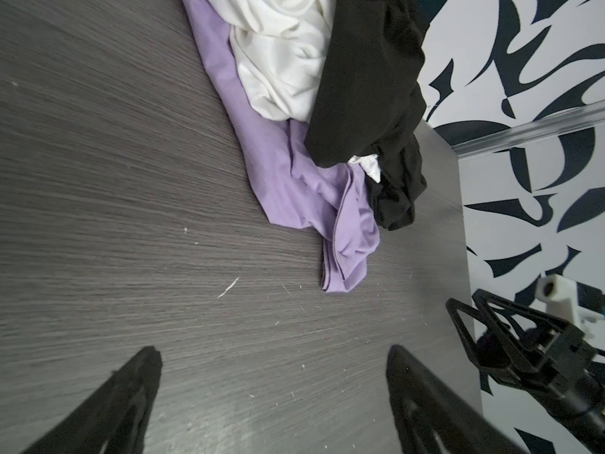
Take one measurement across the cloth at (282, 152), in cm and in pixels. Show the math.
True size ≈ 26.2 cm
Opposite edges: (196, 43), (366, 258)
Apparent size = sqrt((366 - 196)^2 + (258 - 43)^2) = 274 px
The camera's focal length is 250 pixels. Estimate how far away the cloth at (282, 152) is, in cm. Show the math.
Distance = focal length * true size / apparent size = 250 * 26.2 / 274 = 23.9 cm
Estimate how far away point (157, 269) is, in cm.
17.6
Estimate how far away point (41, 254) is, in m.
0.139
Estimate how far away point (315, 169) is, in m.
0.247
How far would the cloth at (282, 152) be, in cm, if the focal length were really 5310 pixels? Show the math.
Distance = focal length * true size / apparent size = 5310 * 26.2 / 274 = 507.7 cm
